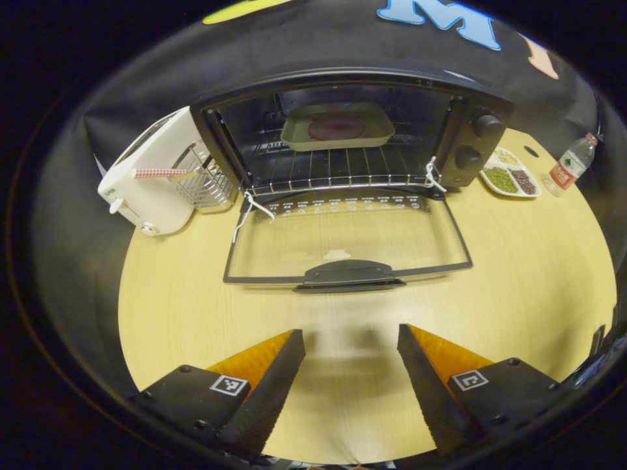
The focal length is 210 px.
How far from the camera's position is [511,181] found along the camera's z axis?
230mm

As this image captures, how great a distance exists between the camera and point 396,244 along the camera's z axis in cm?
23.6

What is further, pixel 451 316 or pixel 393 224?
pixel 393 224

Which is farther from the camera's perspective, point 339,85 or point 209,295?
point 209,295

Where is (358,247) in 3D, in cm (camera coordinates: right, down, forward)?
(5.3, 1.6, 24.4)

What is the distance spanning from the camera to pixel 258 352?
109mm

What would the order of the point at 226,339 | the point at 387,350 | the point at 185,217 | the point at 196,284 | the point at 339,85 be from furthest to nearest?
the point at 185,217, the point at 196,284, the point at 226,339, the point at 387,350, the point at 339,85

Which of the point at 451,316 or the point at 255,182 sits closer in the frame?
the point at 451,316

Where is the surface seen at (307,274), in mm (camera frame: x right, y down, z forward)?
(-6, 43, 197)

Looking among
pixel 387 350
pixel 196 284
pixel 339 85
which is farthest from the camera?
pixel 196 284

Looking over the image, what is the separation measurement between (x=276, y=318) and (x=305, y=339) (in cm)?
4.3

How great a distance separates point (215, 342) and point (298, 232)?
7.89 inches

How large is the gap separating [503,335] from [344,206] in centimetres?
29.4

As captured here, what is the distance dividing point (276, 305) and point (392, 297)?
131mm

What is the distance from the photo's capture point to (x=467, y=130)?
15.3 cm

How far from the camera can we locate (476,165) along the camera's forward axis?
0.613 ft

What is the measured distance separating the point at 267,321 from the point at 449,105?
1.103 ft

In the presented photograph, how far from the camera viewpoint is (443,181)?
0.767 ft

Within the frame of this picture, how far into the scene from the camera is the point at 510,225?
21.2cm

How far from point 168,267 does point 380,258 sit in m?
0.334

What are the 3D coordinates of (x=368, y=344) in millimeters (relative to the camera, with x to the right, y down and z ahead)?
(54, 131, 186)

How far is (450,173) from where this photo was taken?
218 millimetres

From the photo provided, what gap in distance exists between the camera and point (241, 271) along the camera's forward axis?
25.7 cm
